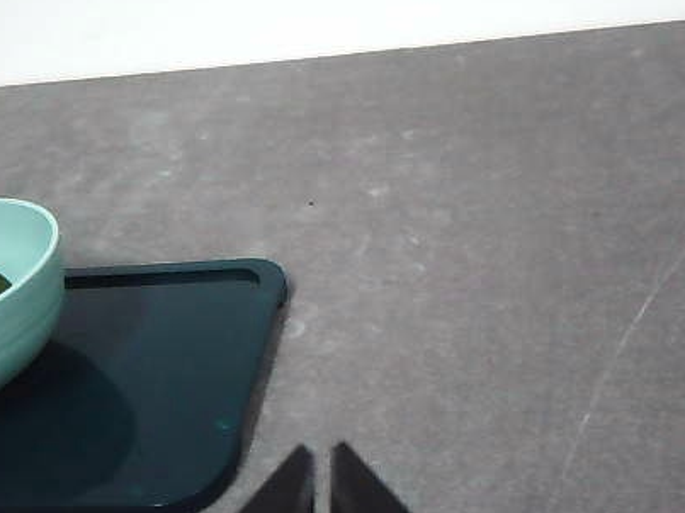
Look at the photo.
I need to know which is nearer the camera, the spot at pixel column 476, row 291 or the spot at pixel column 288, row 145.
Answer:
The spot at pixel column 476, row 291 is closer.
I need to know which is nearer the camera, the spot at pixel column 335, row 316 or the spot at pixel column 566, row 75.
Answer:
The spot at pixel column 335, row 316 is closer.
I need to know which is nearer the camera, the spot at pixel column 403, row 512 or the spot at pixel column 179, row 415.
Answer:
The spot at pixel column 403, row 512 is closer.
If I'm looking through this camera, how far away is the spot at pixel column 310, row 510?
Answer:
Maybe 10.4 cm.
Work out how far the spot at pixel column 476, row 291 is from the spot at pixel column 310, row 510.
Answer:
That's roughly 26.8 cm.
